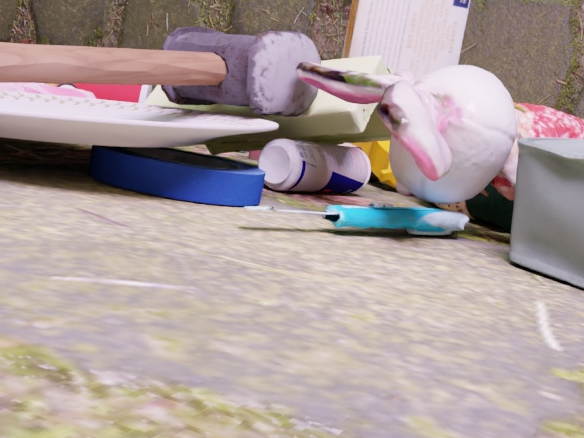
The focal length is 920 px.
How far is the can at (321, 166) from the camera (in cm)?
60.1
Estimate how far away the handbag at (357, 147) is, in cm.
79.7
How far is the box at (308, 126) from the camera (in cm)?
65.7
